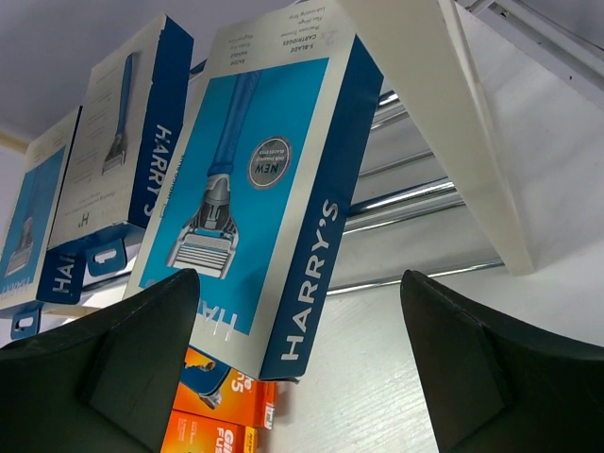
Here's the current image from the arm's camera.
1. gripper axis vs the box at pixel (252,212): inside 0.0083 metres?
No.
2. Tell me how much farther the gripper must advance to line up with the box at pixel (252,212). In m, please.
0.037 metres.
